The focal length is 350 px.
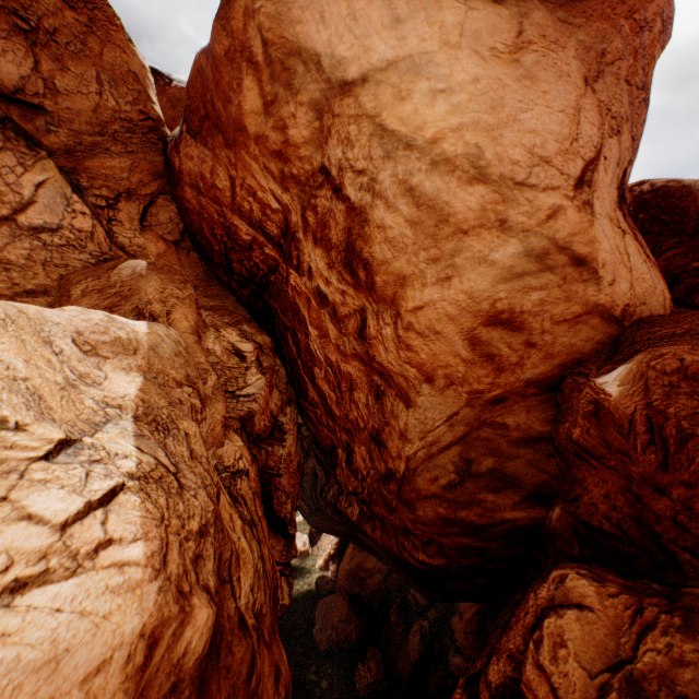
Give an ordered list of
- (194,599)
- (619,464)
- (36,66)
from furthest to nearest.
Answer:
(36,66)
(619,464)
(194,599)

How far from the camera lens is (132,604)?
439 centimetres

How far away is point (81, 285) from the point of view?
11.7 meters

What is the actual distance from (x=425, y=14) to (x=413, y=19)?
1.10 ft

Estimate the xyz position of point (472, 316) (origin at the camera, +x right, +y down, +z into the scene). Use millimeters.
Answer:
(3441, -933, 9789)

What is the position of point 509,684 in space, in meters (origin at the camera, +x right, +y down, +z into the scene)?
(3.86, 8.07, 8.42)

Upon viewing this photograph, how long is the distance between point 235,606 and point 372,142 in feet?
36.9

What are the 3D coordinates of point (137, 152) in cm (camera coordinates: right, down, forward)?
(-1005, -932, 1653)

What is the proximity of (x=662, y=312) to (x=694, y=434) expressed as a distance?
5569 millimetres

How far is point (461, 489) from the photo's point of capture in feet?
37.4

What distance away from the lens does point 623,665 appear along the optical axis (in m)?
6.93

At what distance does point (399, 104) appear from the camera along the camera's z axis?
29.9 ft

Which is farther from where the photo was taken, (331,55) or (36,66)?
(36,66)

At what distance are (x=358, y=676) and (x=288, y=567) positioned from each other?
43.7ft

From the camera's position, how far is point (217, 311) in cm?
1538

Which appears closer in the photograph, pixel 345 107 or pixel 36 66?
pixel 345 107

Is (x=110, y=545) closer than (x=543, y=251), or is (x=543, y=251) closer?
(x=110, y=545)

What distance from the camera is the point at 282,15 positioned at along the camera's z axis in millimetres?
9648

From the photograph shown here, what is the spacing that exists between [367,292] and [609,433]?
304 inches

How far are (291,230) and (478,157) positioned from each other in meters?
6.85

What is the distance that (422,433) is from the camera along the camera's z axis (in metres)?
11.4

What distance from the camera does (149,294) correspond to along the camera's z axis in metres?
11.8

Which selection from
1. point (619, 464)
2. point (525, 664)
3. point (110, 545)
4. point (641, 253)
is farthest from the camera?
point (641, 253)
